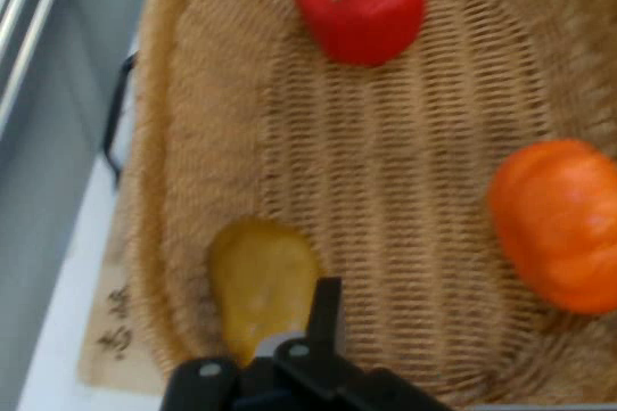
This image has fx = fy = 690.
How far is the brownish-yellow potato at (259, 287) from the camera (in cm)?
33.2
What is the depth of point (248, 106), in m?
0.421
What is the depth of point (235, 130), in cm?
41.2
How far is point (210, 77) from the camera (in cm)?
40.6
